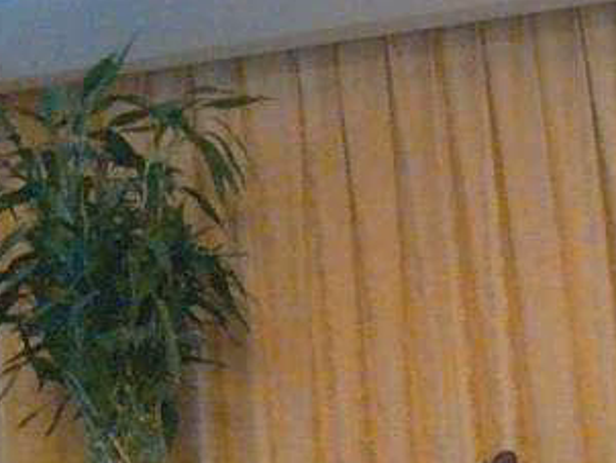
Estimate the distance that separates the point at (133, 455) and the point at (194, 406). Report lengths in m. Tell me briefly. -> 0.68 m or so.
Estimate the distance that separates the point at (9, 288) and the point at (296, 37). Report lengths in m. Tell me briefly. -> 1.29 m or so.
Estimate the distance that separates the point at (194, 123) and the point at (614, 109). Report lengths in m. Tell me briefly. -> 1.47 m or so.
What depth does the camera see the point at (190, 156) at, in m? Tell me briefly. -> 3.03 m.
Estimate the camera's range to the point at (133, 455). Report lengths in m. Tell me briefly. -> Somewhere near 2.17 m.
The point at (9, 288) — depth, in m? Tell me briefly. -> Estimated at 2.17 m.
